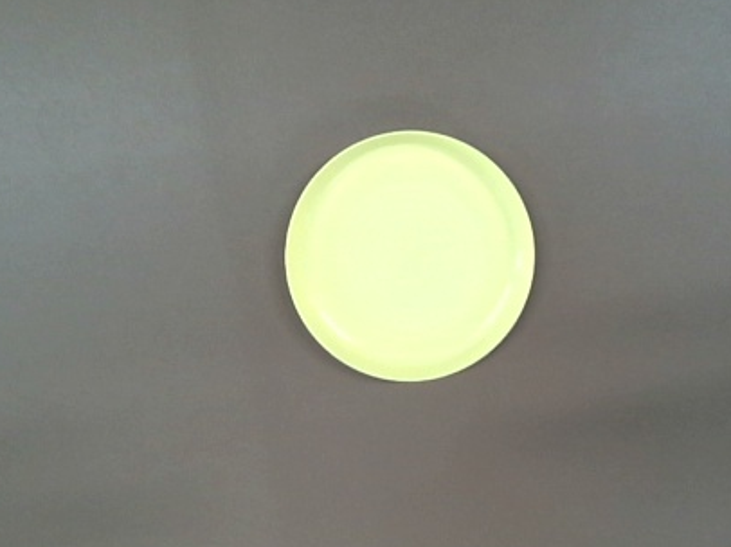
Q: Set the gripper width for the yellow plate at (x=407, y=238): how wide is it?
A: 18 centimeters.
